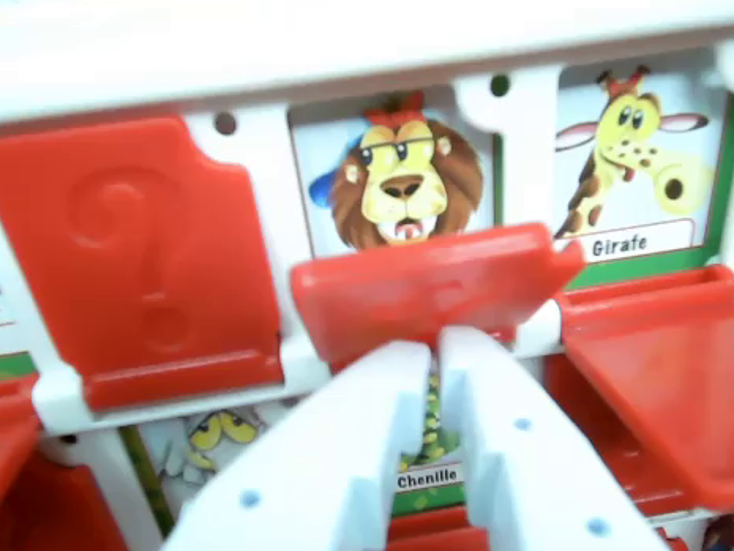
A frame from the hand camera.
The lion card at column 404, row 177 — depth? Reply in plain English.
Estimated at 7 centimeters.
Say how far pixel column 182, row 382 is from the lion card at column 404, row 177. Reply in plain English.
Roughly 4 centimeters.
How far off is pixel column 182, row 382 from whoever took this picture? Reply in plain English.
About 7 centimeters from the camera.
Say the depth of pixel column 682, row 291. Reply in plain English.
Roughly 8 centimeters.
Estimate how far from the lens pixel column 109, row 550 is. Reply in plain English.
9 centimeters from the camera.
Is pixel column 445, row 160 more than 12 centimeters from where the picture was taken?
No
